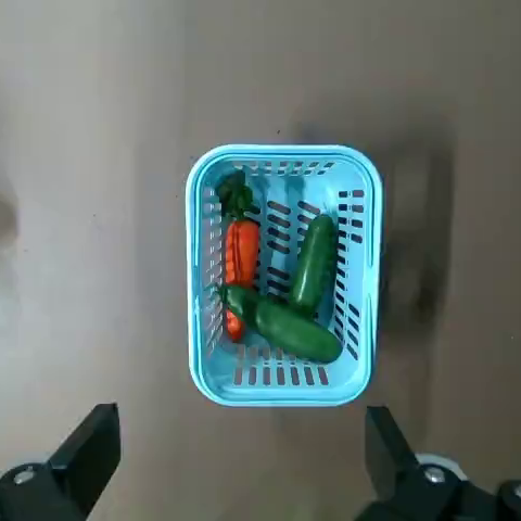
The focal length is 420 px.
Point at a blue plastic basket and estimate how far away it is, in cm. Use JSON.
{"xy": [296, 183], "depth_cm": 57.0}
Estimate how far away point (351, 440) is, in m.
0.625
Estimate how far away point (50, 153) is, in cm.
55.9
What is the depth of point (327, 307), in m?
0.584
